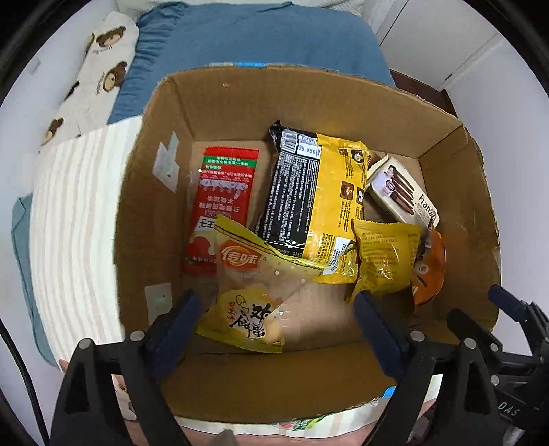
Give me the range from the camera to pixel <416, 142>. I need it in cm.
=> The camera is 21.5 centimeters from pixel <416, 142>.
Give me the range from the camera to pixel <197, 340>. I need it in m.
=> Estimated at 0.188 meters.
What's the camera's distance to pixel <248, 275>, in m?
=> Depth: 0.149 meters.
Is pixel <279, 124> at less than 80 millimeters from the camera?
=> No.
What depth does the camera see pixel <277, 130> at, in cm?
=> 19.8 centimeters.
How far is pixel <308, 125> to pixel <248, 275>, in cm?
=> The distance is about 16.5 centimeters.
